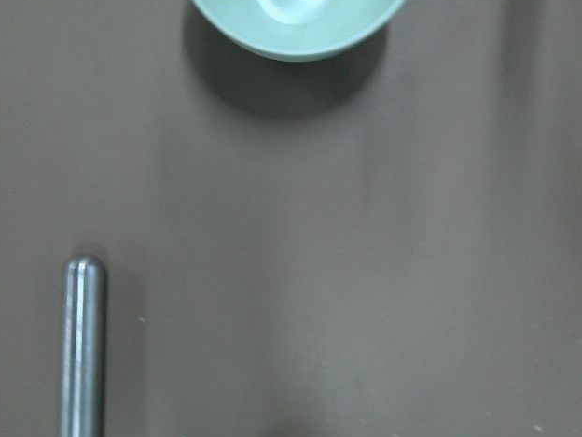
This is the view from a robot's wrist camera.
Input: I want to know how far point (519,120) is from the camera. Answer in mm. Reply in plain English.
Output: From the viewpoint of this photo, point (519,120) is 286 mm away.
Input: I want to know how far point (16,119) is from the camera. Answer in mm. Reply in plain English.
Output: From the viewpoint of this photo, point (16,119) is 284 mm away.
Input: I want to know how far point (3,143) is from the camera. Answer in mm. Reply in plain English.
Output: From the viewpoint of this photo, point (3,143) is 284 mm away.
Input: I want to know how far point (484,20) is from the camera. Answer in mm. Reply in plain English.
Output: From the viewpoint of this photo, point (484,20) is 284 mm away.
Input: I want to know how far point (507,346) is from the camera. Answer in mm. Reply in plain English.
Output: From the viewpoint of this photo, point (507,346) is 288 mm away.
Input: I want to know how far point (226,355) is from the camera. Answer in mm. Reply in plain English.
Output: From the viewpoint of this photo, point (226,355) is 287 mm away.
